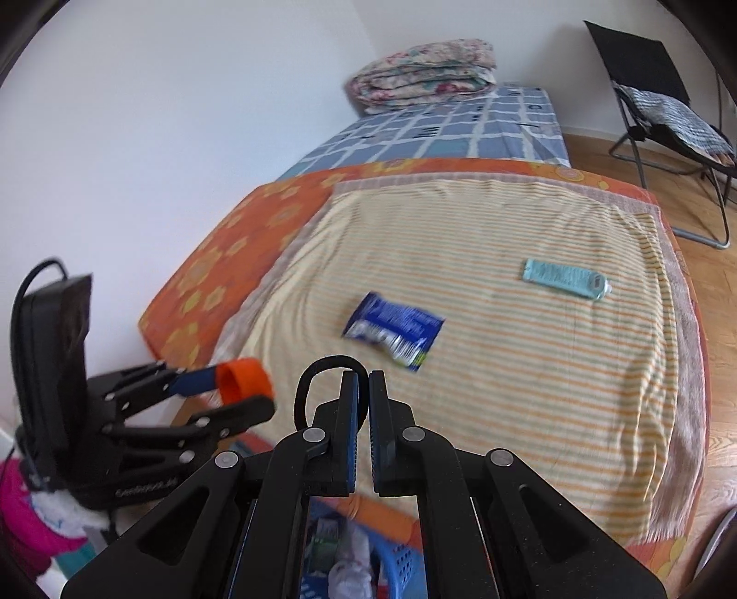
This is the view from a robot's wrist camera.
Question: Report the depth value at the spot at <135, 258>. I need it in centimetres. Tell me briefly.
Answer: The spot at <135, 258> appears at a camera distance of 63.2 cm.

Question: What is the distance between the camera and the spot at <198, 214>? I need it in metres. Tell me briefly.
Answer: Seen from the camera, the spot at <198, 214> lies at a depth of 0.781 m.

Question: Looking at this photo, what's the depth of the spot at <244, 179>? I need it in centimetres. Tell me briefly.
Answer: The z-distance from the camera to the spot at <244, 179> is 89.1 cm.

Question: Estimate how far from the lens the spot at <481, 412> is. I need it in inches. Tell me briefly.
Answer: Looking through the camera, the spot at <481, 412> is about 8.6 in away.

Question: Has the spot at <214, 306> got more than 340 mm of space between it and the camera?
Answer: yes

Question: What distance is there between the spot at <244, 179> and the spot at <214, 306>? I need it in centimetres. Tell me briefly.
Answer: The real-world distance between the spot at <244, 179> and the spot at <214, 306> is approximately 62.0 cm.

